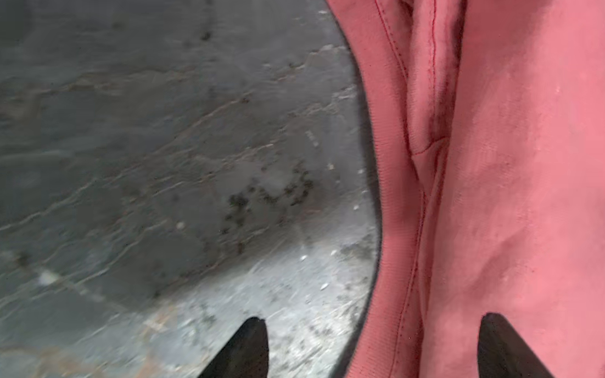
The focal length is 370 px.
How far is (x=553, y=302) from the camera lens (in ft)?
0.377

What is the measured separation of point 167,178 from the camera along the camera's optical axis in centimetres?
12.8

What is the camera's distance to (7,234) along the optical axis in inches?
4.93

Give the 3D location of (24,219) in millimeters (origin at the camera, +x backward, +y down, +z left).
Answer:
(-125, 7, 77)

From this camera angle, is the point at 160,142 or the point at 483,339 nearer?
the point at 483,339

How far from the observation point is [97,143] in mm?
124

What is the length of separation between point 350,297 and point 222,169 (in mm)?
65

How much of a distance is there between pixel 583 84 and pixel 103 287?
0.161 meters

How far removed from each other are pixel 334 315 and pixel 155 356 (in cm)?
5.9

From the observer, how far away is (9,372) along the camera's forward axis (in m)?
0.132

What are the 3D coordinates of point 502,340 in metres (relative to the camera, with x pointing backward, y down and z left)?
(-0.080, 0.031, -0.044)

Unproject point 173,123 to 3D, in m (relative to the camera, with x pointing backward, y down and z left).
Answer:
(-0.126, -0.020, 0.040)

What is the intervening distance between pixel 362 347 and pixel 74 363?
91 mm

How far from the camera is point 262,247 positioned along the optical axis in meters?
0.137

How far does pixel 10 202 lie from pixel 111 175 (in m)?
0.025

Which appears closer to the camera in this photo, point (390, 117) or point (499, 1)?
point (499, 1)

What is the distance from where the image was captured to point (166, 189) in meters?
0.129

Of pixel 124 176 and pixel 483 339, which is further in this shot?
pixel 124 176

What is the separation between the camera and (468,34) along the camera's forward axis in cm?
11.1

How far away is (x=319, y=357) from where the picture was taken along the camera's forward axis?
0.147 metres

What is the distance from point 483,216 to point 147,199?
0.106 metres
